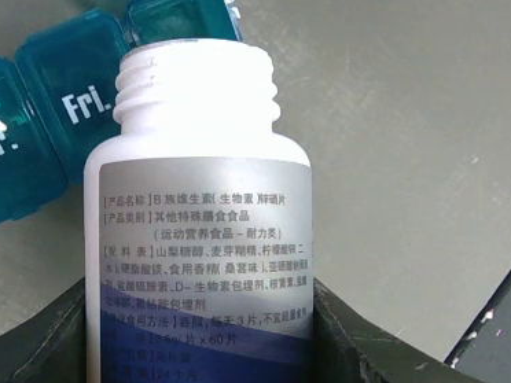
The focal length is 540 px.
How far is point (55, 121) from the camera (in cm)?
13.6
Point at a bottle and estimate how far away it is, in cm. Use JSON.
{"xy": [198, 206], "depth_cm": 9.8}
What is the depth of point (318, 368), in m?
0.116
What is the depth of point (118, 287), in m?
0.102
